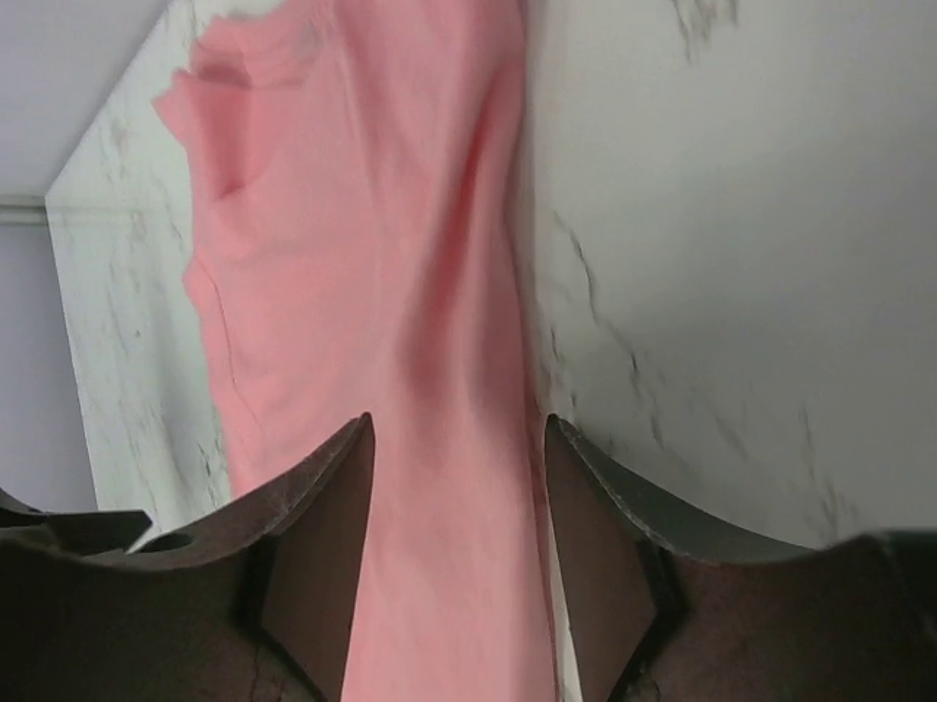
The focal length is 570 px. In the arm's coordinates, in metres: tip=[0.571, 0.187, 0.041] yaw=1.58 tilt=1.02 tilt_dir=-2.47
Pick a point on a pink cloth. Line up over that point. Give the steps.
Pink cloth: pixel (346, 130)
Where the gripper would land: (490, 423)
Error right in the image ~ -0.069 m
Error up in the image ~ 0.091 m
Image right, in the arm's axes = (cos(yaw), sin(yaw)) = (cos(1.58), sin(1.58)) = (-0.009, 1.000)
Image up, in the arm's axes = (-sin(yaw), cos(yaw)) = (-1.000, -0.009)
Move = error right * image right + error up * image up = -0.069 * (-0.009, 1.000) + 0.091 * (-1.000, -0.009) = (-0.090, -0.070) m
Target = tip + move = (0.571, 0.187) + (-0.090, -0.070) = (0.481, 0.117) m
Length of the move = sqrt((-0.090)**2 + (-0.070)**2) = 0.114 m
Lined up before moving (within 0.02 m)? 0.114 >= 0.02, so no
